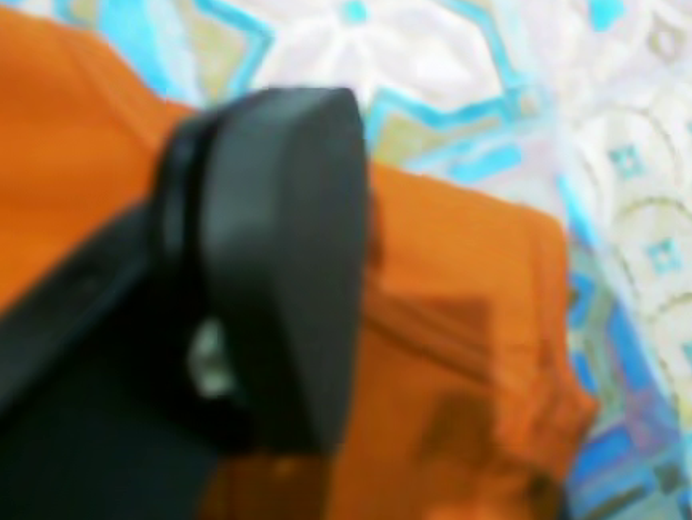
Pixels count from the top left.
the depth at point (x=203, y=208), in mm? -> Approx. 87mm
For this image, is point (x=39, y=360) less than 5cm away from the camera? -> No
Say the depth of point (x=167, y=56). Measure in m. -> Approx. 0.214m
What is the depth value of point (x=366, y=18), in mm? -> Approx. 226mm
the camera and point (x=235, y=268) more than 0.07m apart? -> Yes
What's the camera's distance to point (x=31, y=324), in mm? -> Approx. 81mm
